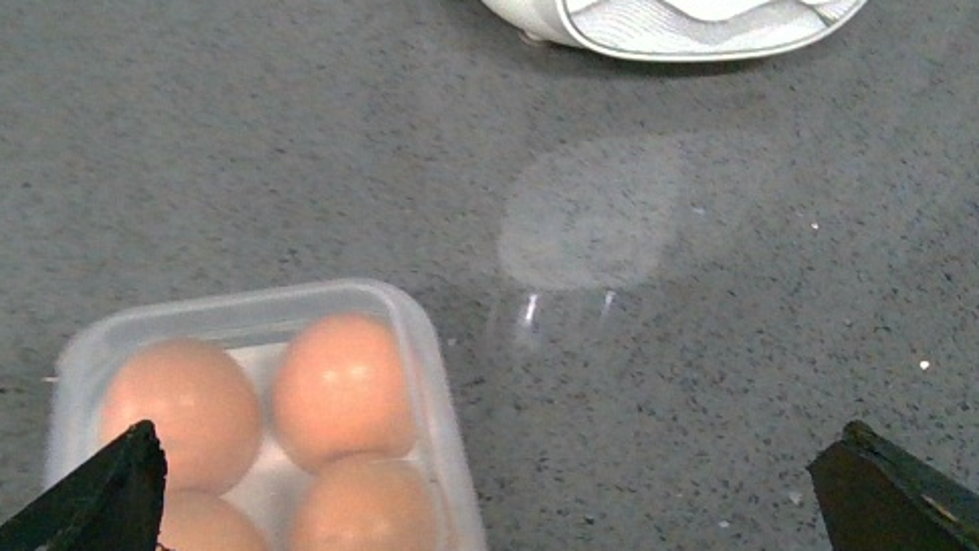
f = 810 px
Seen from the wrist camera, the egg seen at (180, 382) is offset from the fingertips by 6.5cm left.
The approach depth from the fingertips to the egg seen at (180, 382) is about 7.9cm.
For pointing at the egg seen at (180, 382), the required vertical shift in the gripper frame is down.
